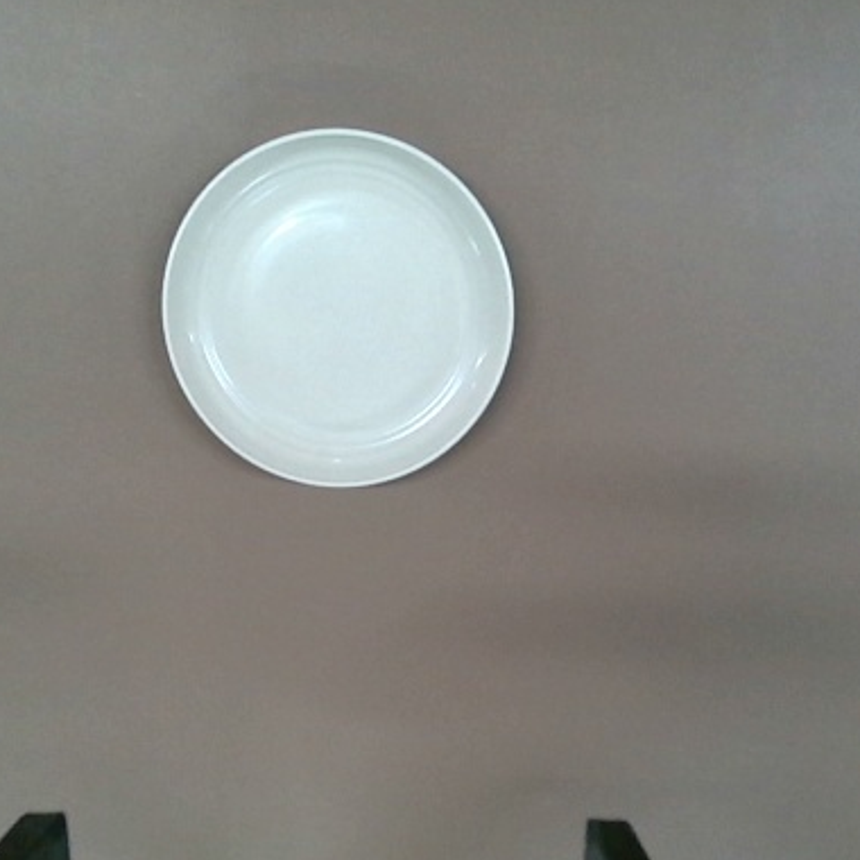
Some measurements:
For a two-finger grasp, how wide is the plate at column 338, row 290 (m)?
roughly 0.20 m
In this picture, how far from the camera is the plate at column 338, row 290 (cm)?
roughly 51 cm
